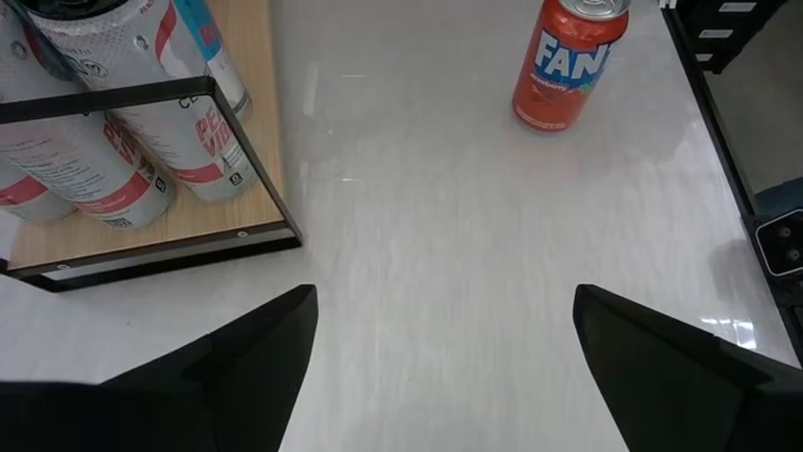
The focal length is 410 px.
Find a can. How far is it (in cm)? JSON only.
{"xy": [581, 25], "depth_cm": 28.8}
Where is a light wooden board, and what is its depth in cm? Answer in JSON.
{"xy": [63, 240], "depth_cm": 28.8}
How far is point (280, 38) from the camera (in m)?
0.442
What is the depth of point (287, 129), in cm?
38.7
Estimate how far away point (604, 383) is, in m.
0.092
